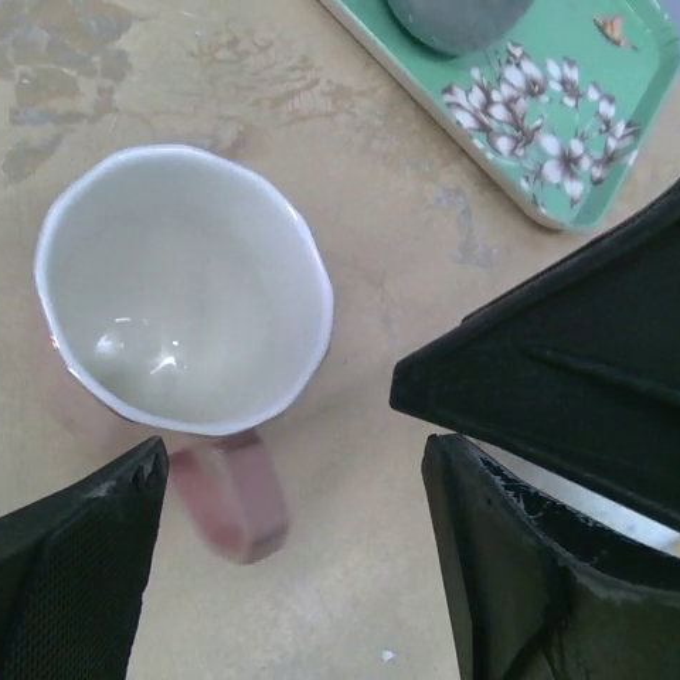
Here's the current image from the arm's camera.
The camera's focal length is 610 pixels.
Query: With the camera held level facing north, which way from centre lies the mug at pixel (138, 262), west or east?
(1) east (2) west
Result: (2) west
Query: Going to the mug at pixel (138, 262) and then back again, does the gripper move leftward first, in the camera's view?
(1) yes (2) no
Result: (1) yes
